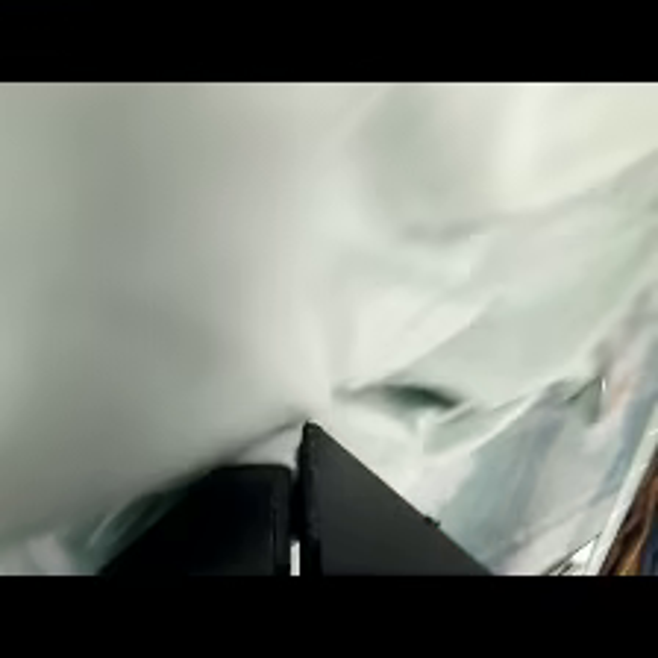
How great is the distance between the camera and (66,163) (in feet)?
0.533

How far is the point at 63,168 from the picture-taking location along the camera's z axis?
0.533ft

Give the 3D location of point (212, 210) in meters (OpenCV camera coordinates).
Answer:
(-0.026, -0.037, 0.198)

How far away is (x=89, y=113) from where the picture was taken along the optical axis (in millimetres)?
161

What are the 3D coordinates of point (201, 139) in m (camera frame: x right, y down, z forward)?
(-0.028, -0.053, 0.185)

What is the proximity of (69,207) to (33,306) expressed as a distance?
0.026 metres

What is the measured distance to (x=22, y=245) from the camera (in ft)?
0.535

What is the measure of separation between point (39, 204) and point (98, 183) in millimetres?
15

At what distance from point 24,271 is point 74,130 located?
0.114 feet

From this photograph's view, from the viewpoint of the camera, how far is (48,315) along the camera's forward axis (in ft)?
0.574

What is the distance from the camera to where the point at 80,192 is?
168 millimetres

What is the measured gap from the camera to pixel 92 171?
0.168 meters

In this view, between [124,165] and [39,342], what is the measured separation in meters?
0.049

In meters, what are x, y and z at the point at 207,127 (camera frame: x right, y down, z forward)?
(-0.026, -0.056, 0.185)

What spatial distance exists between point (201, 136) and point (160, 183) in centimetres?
1.7

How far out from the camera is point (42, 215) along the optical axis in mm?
164

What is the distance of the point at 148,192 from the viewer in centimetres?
18.1
